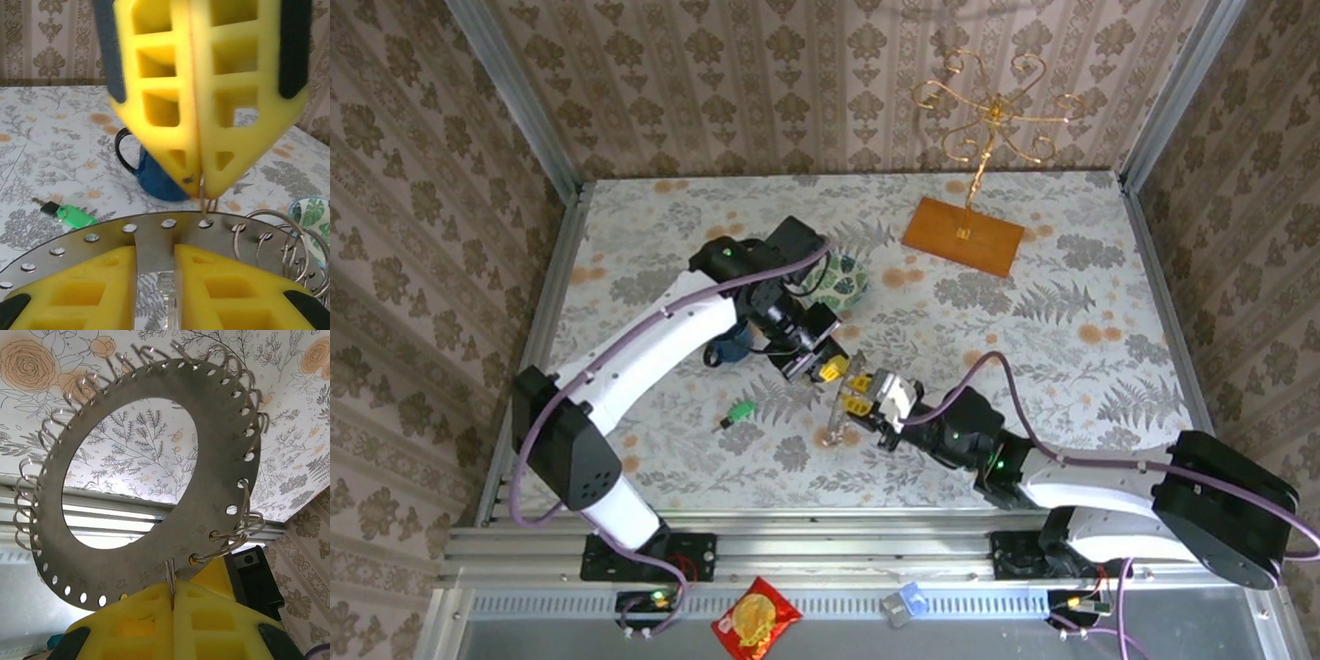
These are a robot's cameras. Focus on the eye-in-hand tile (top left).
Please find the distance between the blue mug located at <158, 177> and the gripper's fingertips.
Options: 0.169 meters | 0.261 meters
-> 0.261 meters
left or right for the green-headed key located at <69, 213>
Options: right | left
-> left
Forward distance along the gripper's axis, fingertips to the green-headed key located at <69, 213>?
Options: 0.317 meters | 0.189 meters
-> 0.189 meters
